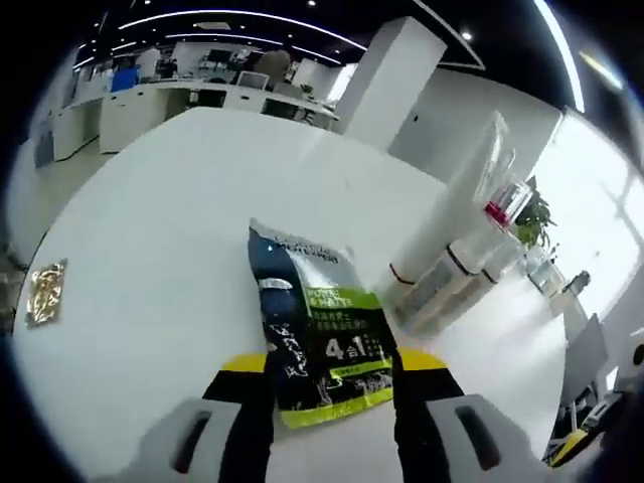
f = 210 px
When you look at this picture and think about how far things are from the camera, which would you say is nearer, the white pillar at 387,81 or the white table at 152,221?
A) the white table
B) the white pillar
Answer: A
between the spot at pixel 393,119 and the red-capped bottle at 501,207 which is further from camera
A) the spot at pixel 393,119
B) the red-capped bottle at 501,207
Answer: A
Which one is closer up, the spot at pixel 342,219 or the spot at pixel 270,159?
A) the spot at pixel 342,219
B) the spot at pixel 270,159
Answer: A
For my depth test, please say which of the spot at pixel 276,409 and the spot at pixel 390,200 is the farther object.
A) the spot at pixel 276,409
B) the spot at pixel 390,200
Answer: B
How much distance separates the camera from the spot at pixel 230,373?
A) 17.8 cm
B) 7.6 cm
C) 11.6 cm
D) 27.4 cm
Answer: B
